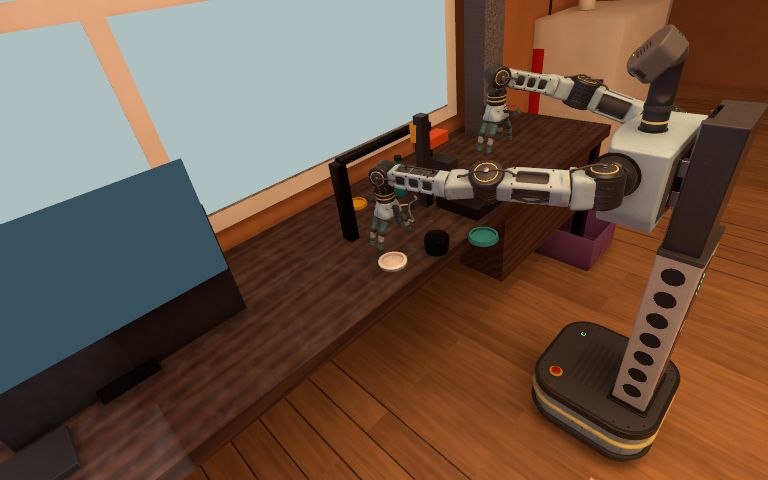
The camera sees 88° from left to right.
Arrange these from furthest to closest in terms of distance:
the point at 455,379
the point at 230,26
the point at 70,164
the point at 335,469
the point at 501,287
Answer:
the point at 501,287 → the point at 455,379 → the point at 335,469 → the point at 230,26 → the point at 70,164

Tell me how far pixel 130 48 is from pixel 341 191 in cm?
72.8

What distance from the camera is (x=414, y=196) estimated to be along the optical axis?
173.7cm

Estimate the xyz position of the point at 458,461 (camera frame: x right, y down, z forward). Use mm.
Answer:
(291, 866, 1573)

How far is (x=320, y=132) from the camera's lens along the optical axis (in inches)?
66.11

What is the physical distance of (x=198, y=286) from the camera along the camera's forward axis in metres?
1.143

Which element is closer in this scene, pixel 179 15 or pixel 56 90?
pixel 56 90

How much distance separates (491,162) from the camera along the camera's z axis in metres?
1.052

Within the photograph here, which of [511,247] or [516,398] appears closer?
[516,398]

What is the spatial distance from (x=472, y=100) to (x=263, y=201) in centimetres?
124.7

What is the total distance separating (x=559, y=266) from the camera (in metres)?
2.440

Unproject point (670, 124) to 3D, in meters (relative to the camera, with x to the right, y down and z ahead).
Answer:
(0.756, -0.305, 1.061)

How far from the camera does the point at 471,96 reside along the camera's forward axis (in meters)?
2.139

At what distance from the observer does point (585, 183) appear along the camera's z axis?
0.942 m

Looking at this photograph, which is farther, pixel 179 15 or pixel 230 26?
pixel 230 26

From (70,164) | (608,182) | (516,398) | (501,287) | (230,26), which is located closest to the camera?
(608,182)

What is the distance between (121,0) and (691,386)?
97.01 inches

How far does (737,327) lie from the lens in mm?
1928

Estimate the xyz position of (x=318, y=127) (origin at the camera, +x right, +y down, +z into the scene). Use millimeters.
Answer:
(-271, -465, 1664)

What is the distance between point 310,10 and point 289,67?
8.56 inches

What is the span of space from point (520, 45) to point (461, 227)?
1687mm

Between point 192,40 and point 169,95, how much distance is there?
183mm

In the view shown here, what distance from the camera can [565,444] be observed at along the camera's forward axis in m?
1.577
